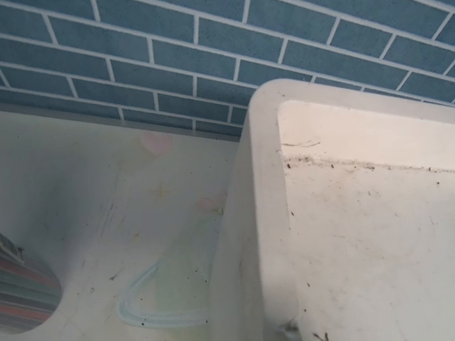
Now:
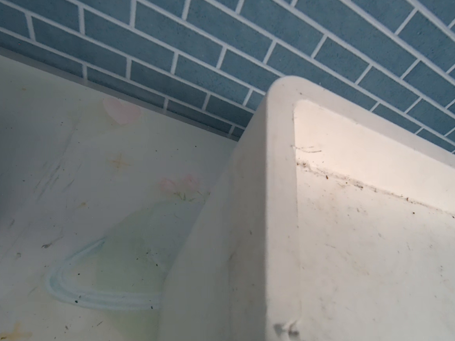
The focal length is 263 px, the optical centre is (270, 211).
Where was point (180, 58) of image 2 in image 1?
[199, 79]
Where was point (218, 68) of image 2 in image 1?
[235, 80]
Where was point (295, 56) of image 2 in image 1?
[309, 48]
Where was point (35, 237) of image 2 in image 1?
[103, 271]
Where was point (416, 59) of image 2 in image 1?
[448, 13]
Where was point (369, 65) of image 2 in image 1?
[393, 35]
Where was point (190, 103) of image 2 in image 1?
[216, 119]
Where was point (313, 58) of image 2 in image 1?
[329, 44]
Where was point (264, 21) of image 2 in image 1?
[271, 22]
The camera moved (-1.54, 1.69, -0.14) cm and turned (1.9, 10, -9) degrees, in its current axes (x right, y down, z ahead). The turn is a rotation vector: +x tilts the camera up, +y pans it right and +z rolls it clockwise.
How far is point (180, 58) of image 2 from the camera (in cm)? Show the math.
Match in image 1: (199, 79)
Lens distortion: small, but non-square pixels can throw off triangulation
Estimated depth ≈ 39.7 cm
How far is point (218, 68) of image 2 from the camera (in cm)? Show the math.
Match in image 1: (235, 80)
Lens distortion: small, but non-square pixels can throw off triangulation
Estimated depth ≈ 41.1 cm
